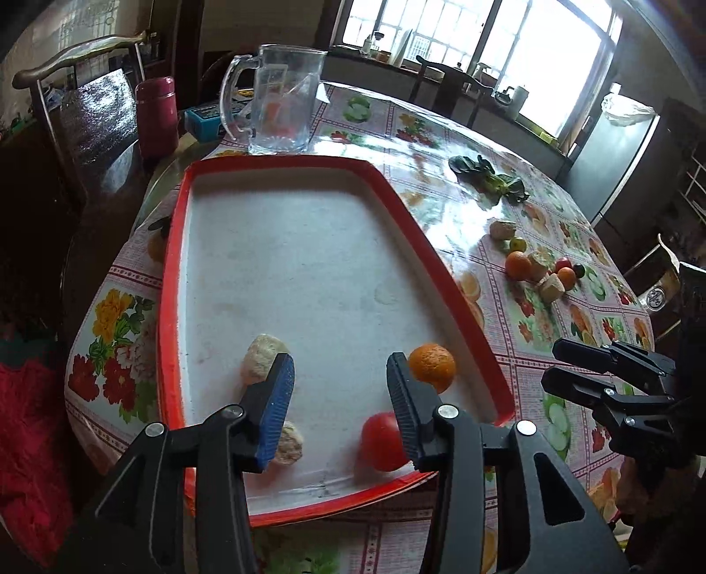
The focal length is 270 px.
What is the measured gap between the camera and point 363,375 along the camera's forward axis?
0.564 ft

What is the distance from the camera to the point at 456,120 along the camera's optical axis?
1.256 meters

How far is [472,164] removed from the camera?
0.435 metres

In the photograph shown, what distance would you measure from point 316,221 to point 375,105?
0.356m

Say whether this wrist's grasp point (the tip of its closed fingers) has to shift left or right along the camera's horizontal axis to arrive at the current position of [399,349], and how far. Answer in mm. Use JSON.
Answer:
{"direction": "right", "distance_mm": 44}

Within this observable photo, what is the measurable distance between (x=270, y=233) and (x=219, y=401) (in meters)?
0.146

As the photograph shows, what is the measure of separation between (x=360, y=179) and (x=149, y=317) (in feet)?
0.855

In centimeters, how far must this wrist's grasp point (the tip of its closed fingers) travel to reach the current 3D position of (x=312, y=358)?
4.5

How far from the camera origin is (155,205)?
0.229 metres

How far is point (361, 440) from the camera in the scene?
132 millimetres

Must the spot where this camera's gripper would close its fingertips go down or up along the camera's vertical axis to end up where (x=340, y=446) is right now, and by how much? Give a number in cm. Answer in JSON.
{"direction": "down", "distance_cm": 5.7}

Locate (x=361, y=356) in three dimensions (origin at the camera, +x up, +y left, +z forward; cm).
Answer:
(-4.5, -1.5, 18.0)

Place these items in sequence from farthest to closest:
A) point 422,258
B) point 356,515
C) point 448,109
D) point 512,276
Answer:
point 448,109 > point 512,276 > point 422,258 > point 356,515

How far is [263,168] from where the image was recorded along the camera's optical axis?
265 millimetres

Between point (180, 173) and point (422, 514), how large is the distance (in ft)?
1.334

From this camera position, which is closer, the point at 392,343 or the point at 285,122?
the point at 392,343

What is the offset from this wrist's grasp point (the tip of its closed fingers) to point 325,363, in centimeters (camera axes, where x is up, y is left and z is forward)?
(-1.3, 0.9, 4.1)

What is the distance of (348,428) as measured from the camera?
0.487 feet

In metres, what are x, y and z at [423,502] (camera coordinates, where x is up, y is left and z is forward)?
(-0.134, -0.053, 0.127)

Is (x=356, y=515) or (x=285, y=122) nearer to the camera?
(x=356, y=515)

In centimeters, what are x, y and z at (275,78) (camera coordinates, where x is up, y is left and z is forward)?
(23.5, 7.1, 23.0)

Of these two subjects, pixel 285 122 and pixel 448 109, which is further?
pixel 448 109

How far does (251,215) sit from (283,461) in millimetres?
205

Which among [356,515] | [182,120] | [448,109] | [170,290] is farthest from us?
[448,109]

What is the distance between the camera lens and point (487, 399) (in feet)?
0.549

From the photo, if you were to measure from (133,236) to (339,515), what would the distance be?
0.273 m

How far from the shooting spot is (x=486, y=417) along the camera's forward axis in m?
0.164
